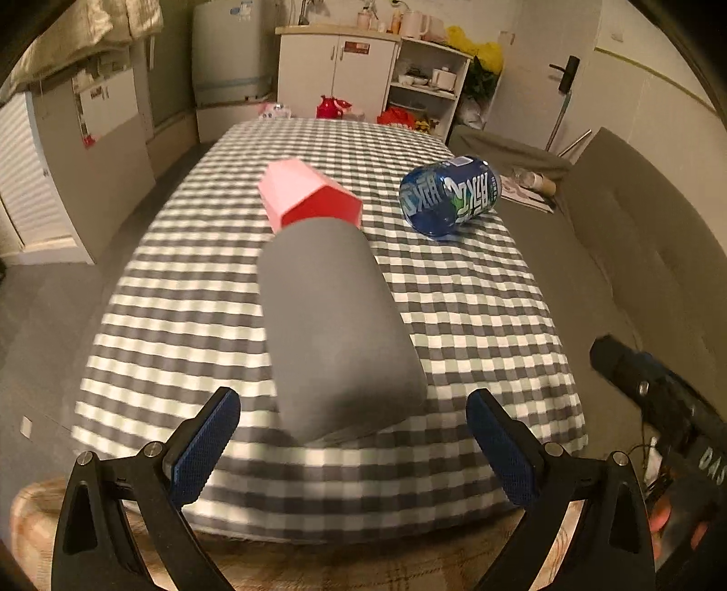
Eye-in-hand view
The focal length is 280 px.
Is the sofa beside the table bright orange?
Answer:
No, the sofa is a dull grey-brown colour.
Tell me if the spot at (x=510, y=270) is nearer to the camera than 10 cm.
Answer:
no
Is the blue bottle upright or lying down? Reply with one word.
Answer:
Lying
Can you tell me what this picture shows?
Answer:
A two-jawed gripper faces a table with a grey rounded object, a pink angular object and a blue labelled bottle on it, in a room with a sofa and white cabinets.
Is the checked tablecloth near (x=476, y=318) nearer to the camera than the spot at (x=379, y=85), or the other way round?
Answer:
checked tablecloth near (x=476, y=318)
I'm wondering how far the spot at (x=136, y=396) is from the checked tablecloth near (x=476, y=318). Use cm. Roughly is fine. Leave out the unit.
Answer:
25
How much distance separates the camera from the spot at (x=182, y=101), in cm? Roughly is fine. Leave out the unit.
Answer:
115
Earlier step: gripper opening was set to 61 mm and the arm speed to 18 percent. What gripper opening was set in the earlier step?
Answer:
The gripper opening was set to 61 mm.
